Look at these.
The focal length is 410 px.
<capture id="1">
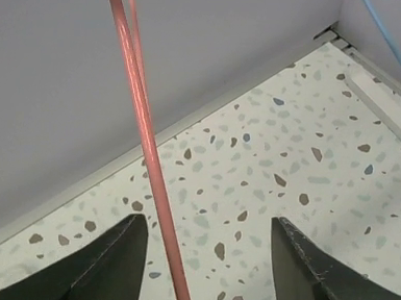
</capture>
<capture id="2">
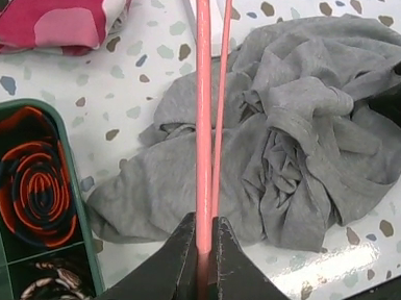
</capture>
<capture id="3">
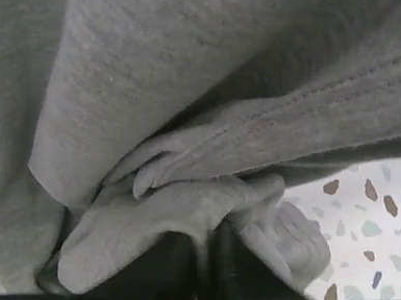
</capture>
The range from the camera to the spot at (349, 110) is 7 centimetres.
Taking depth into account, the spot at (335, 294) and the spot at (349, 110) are 28 centimetres apart.
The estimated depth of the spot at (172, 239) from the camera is 11 centimetres.
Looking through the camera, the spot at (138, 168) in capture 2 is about 36 centimetres away.
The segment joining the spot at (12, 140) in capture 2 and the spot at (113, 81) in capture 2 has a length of 11 centimetres.
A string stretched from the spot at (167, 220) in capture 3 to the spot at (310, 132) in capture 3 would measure 5 centimetres.
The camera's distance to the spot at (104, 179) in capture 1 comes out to 63 centimetres.
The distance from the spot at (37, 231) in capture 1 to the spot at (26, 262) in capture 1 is 4 centimetres.
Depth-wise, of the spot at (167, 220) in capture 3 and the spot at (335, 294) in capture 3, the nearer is the spot at (167, 220) in capture 3.
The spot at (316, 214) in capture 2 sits 35 centimetres from the camera.
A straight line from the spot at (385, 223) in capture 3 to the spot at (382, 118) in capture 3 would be 31 centimetres long.
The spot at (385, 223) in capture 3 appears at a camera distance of 35 centimetres.
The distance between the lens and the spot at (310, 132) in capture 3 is 8 centimetres.
